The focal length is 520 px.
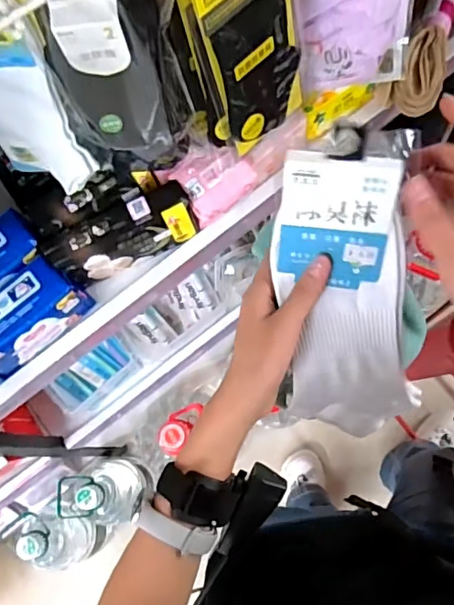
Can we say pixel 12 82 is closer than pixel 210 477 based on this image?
No

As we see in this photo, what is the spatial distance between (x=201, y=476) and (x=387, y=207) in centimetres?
21.7

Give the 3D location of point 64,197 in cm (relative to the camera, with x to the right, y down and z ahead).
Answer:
(-18.2, -11.4, 62.5)

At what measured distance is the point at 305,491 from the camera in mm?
1209

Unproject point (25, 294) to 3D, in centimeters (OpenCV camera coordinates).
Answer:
(-22.6, -0.5, 60.6)

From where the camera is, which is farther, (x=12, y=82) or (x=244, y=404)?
(x=12, y=82)

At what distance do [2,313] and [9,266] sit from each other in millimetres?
61

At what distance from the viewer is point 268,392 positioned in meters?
0.351

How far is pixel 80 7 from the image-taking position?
1.397 ft

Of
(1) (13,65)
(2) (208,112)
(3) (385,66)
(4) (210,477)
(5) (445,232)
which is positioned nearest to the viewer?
(5) (445,232)

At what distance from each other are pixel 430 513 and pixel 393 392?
0.319 metres

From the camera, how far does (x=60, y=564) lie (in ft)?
3.556

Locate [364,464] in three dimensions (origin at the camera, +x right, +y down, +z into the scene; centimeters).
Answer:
(35.7, 42.0, 127.9)

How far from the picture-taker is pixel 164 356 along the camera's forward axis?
1.025m

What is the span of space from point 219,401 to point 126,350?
0.647 m

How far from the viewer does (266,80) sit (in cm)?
54.3

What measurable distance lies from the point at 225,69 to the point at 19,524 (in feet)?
3.369

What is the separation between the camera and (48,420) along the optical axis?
1.052 meters

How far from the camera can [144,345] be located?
99.1 centimetres

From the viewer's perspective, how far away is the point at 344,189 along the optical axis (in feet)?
1.098

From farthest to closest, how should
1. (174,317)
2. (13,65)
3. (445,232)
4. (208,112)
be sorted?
(174,317)
(208,112)
(13,65)
(445,232)

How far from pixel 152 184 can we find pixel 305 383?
36.1cm

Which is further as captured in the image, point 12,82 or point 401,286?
point 12,82
